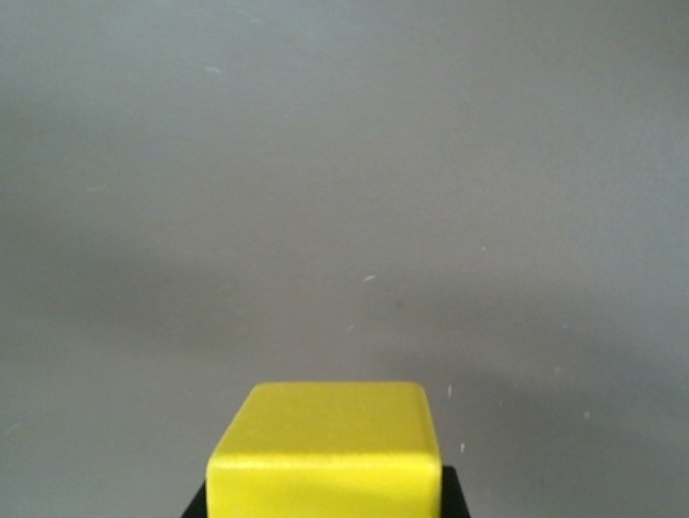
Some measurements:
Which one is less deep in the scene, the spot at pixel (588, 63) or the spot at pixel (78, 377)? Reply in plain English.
Going with the spot at pixel (588, 63).
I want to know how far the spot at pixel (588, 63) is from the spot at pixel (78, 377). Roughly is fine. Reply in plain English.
It comes to 0.34 meters.
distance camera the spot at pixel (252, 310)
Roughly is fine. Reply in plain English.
Around 0.33 meters.
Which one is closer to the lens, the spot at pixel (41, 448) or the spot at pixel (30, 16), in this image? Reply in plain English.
The spot at pixel (30, 16) is the nearer one.
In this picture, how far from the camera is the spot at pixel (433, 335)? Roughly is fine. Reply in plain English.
Its depth is about 0.33 meters.
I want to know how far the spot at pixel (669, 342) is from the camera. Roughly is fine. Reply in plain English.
That's 0.31 meters.
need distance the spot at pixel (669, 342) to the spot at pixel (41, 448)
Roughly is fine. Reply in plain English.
They're about 0.39 meters apart.
